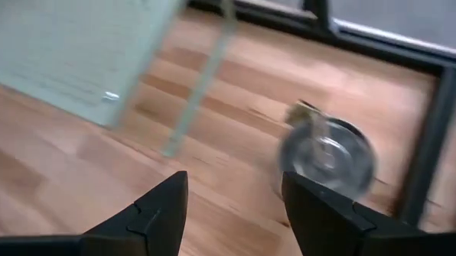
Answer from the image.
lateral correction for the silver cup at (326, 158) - right
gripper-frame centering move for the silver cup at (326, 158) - right: 9 cm and down: 3 cm
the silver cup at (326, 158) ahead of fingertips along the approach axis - 9 cm
